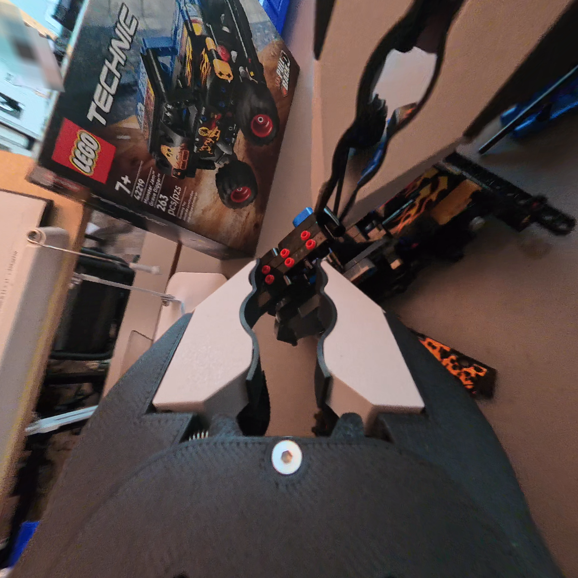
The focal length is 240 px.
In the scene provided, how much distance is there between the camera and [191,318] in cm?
9.1

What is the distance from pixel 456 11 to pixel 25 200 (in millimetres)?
305

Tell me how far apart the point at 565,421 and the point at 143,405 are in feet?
0.628

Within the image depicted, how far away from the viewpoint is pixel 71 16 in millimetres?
2003

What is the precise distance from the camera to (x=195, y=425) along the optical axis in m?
0.061

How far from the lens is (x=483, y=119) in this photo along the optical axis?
8.4 cm

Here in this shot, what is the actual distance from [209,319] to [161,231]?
20.1cm

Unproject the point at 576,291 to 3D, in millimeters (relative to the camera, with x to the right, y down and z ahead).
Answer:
(154, 1, 130)

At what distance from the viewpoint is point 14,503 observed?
1337 mm

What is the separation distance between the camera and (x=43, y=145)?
154mm

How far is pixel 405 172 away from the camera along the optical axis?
4.02 inches

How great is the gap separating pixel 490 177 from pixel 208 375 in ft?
0.586

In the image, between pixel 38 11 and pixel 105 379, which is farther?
pixel 38 11

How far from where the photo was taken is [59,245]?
211 millimetres

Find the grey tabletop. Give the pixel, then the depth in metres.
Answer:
(469, 281), 0.160 metres

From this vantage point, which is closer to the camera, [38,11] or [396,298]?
[396,298]

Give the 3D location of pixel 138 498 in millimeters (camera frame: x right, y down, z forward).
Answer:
(-27, 38, 44)

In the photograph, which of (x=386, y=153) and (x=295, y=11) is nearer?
(x=386, y=153)
